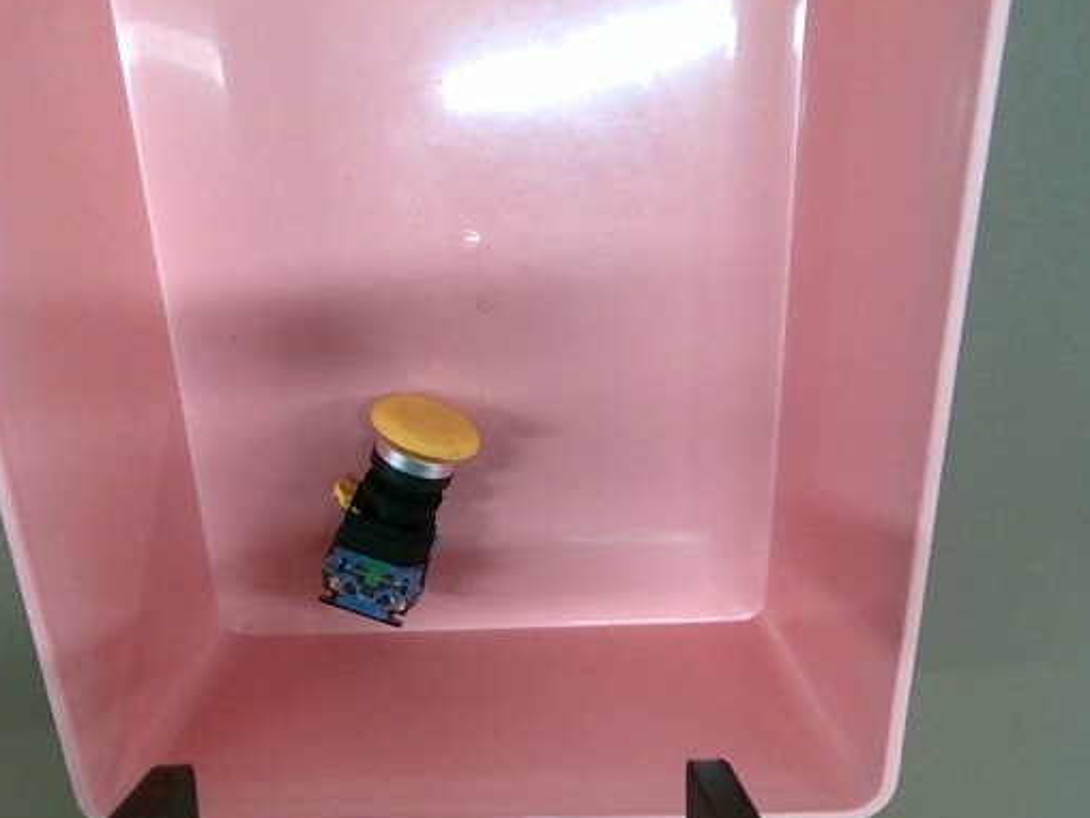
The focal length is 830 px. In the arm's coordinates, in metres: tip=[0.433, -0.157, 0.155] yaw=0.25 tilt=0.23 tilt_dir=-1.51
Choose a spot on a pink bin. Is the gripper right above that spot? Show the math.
Pink bin: at (638, 209)
Where the gripper would land: (483, 490)
Offset right in the picture ≈ 0.054 m
Offset up in the picture ≈ 0.102 m
Picture right, in the arm's axes = (cos(yaw), sin(yaw)) = (cos(0.25), sin(0.25)) = (0.969, 0.247)
Picture up, in the arm's axes = (-sin(yaw), cos(yaw)) = (-0.247, 0.969)
Move = offset right · picture right + offset up · picture up = 0.054 · (0.969, 0.247) + 0.102 · (-0.247, 0.969) = (0.027, 0.112) m
Target = tip + move = (0.433, -0.157) + (0.027, 0.112) = (0.460, -0.045) m
Distance to move = √(0.027² + 0.112²) = 0.115 m
Lined up (within 0.02 m)? 0.115 ≥ 0.02, so no
